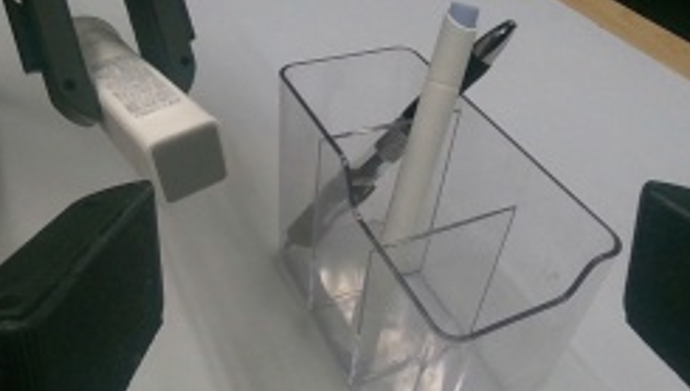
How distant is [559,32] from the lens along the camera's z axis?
0.520 metres

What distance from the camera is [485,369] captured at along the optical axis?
0.603 feet

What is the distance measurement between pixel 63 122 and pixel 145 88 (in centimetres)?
23.5

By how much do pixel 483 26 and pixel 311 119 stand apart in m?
0.346

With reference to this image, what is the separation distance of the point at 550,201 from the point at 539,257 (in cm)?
2.1

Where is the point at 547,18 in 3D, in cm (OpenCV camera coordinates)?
(17.8, -15.7, 53.8)

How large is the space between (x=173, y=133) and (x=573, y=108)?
0.351m

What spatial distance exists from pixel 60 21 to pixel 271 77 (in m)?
0.267

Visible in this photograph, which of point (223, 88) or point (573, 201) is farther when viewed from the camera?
point (223, 88)

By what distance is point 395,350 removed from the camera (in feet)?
0.636

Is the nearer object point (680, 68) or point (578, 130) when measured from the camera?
point (578, 130)

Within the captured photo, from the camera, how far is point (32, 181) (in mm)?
320

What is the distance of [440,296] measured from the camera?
0.231m

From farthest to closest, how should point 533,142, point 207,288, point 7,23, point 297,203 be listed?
point 7,23 → point 533,142 → point 207,288 → point 297,203

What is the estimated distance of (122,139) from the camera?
15.4 centimetres

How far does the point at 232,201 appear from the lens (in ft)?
1.062

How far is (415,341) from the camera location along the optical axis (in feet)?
0.590

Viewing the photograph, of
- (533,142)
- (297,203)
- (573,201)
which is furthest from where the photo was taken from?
(533,142)

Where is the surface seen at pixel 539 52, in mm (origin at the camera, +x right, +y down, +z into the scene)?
(154, -115, 487)

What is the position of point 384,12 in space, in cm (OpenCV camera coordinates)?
(3.3, -15.6, 51.6)

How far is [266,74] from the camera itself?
16.65 inches

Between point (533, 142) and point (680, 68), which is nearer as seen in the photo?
point (533, 142)

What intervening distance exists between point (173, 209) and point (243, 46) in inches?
7.05
